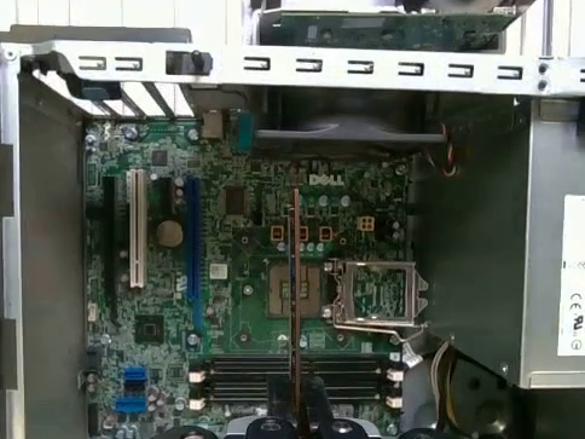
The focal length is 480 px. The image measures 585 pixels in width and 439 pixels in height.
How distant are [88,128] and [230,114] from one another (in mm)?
107

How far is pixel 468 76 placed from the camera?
0.215 meters

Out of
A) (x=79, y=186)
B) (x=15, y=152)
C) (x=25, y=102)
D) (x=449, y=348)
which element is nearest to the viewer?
(x=15, y=152)

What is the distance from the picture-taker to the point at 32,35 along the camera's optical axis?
20.9cm

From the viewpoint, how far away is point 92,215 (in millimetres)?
346

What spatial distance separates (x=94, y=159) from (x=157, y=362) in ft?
0.525

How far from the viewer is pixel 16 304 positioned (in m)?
0.201

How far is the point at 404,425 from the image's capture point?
38.7cm

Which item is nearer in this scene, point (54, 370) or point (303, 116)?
point (303, 116)

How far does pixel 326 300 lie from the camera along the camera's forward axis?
0.367 meters

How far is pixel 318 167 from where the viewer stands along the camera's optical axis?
0.366m

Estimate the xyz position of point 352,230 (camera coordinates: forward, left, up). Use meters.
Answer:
(0.368, -0.045, -0.009)

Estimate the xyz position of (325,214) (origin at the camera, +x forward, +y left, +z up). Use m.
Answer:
(0.366, -0.025, 0.003)

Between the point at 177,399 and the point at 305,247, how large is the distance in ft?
0.499

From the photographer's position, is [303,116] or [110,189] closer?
[303,116]

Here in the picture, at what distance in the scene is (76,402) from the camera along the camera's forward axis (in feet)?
1.081

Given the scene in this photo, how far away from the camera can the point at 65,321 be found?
0.317 metres

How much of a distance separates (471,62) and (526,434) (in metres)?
0.314

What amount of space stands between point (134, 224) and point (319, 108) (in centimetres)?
17.9

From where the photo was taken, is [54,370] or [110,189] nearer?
[54,370]

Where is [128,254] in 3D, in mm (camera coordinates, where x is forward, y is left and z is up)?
(345, 121, -26)

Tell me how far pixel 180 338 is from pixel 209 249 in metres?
0.071

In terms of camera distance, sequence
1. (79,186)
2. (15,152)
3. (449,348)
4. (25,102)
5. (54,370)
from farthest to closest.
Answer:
(449,348) > (79,186) > (54,370) > (25,102) > (15,152)
